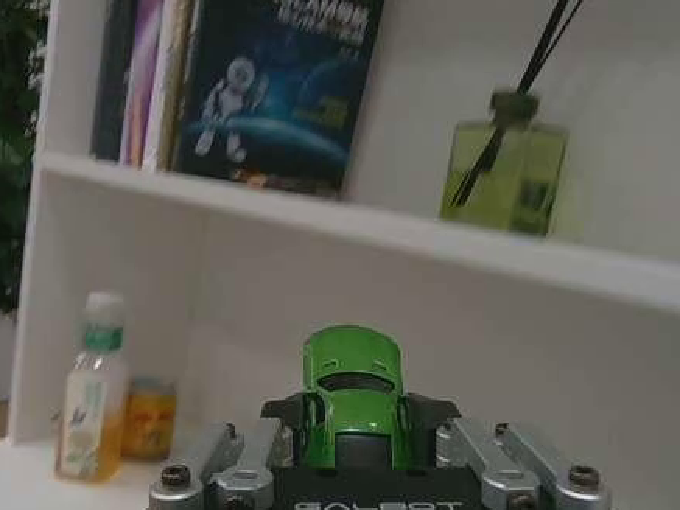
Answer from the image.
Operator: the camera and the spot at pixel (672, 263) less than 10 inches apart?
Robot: no
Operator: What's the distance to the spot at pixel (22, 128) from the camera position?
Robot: approx. 75.3 inches
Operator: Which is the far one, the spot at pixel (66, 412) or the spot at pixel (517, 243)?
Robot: the spot at pixel (66, 412)
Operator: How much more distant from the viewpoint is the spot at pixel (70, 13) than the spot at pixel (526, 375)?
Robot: approx. 4.0 inches
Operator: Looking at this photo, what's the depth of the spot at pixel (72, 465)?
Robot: approx. 25.2 inches
